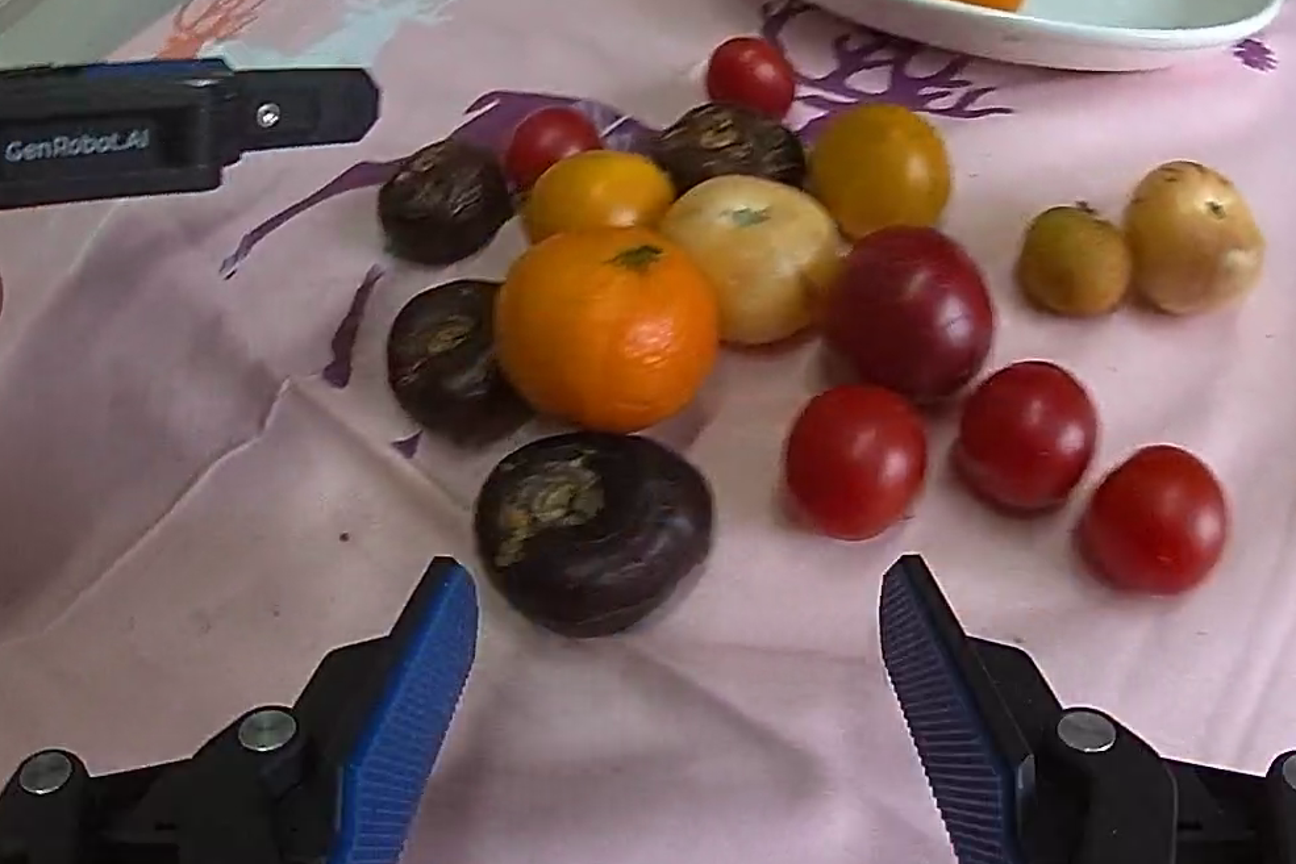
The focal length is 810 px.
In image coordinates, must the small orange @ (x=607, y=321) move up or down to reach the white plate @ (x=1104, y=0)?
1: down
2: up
2
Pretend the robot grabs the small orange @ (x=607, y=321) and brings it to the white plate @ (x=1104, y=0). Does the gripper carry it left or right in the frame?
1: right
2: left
1
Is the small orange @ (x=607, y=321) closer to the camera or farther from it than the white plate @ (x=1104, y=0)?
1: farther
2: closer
2
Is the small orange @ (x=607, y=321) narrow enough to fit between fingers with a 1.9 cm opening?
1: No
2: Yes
1
